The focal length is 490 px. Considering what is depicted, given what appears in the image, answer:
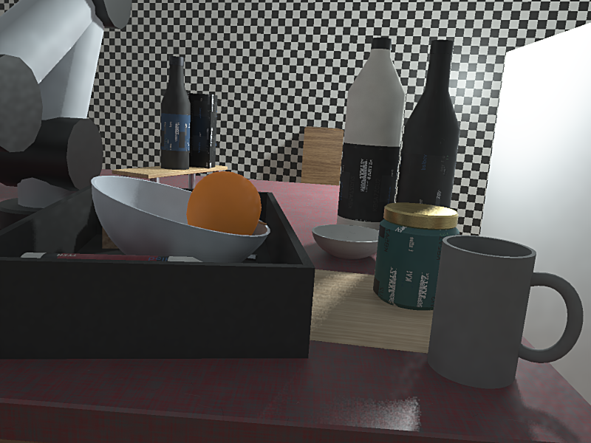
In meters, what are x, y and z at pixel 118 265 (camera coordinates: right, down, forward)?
(-0.128, 0.032, 0.355)

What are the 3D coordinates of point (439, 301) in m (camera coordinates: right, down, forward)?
(0.111, 0.062, 0.378)

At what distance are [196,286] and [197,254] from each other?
2.92 inches

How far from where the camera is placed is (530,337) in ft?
3.697

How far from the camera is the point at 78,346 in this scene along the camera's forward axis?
0.364 meters

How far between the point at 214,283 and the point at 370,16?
104.23 inches

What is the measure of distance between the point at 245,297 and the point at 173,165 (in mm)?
721

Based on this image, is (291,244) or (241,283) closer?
(241,283)

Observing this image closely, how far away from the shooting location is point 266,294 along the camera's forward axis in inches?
14.75

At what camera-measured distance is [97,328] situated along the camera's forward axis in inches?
14.28

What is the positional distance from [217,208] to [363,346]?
191mm

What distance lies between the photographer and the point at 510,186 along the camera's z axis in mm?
1303

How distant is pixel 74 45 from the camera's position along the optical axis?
0.737 meters

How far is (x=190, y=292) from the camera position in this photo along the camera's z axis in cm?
36.6

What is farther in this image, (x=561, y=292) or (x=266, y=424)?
(x=561, y=292)

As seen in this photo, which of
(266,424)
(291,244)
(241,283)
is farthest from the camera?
(291,244)

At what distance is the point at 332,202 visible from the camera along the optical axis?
1.155 metres

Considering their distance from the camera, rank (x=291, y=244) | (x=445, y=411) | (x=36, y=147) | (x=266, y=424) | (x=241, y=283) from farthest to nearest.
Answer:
(x=36, y=147), (x=291, y=244), (x=241, y=283), (x=445, y=411), (x=266, y=424)

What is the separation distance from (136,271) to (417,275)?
27.6 cm

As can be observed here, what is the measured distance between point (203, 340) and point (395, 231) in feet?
0.743

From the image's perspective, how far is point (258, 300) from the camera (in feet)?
1.230

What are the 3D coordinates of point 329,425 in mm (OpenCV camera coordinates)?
(21, 127, 307)
